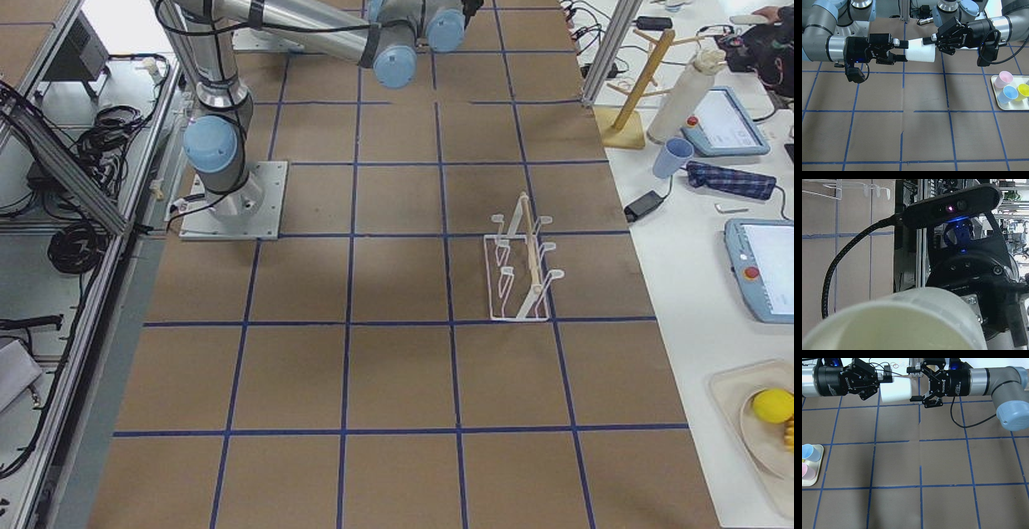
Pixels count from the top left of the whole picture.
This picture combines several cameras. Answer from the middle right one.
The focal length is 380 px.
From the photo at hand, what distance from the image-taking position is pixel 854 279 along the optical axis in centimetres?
114.2

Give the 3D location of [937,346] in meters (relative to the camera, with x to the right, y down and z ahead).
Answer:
(0.011, 0.043, 0.204)

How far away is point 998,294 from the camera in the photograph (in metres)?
0.33

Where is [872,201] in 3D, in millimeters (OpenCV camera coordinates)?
(-135, -201, 1246)

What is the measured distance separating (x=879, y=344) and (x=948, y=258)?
171mm

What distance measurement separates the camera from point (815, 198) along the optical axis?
911 millimetres

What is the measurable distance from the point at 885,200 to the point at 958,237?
1.01 meters

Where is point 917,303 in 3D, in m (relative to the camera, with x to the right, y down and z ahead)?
(0.001, 0.016, 0.163)

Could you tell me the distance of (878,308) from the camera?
204 millimetres

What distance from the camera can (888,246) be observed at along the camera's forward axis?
4.642 ft

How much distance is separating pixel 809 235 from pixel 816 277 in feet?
0.35

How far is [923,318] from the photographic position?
0.20m

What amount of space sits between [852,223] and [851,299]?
21.7 cm

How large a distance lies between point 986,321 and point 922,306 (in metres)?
0.19

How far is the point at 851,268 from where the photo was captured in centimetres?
112.5

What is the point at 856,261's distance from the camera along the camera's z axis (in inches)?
45.42

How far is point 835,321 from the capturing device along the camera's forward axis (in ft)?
0.58
